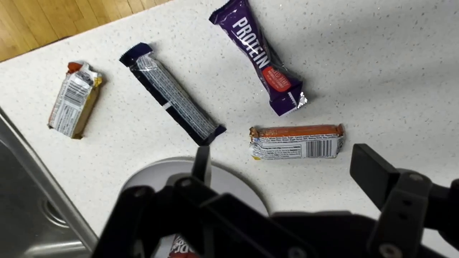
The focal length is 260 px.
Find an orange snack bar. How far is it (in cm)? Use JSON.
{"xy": [298, 142], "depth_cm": 33.9}
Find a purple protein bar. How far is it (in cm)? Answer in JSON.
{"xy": [258, 53], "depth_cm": 28.7}
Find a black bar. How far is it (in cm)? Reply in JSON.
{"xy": [175, 96], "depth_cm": 33.6}
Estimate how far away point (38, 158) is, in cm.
44.2
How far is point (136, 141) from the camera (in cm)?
40.1
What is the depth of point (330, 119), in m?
0.346
